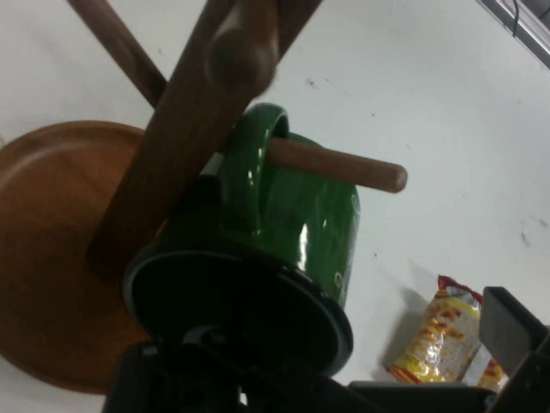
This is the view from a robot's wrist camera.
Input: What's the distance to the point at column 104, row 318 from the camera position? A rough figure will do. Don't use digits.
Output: Twenty-six centimetres
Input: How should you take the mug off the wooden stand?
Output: Grip it securely and slide its handle outward along the peg until it clears the end.
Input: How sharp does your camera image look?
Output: The image looks rather soft and grainy, without much crisp detail.
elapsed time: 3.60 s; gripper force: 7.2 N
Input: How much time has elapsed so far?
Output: The elapsed time is 3.60 s.
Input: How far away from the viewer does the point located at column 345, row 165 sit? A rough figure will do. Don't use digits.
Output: Sixteen centimetres
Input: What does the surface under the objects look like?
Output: It is a plain white surface with a few small dark marks and scuffs.
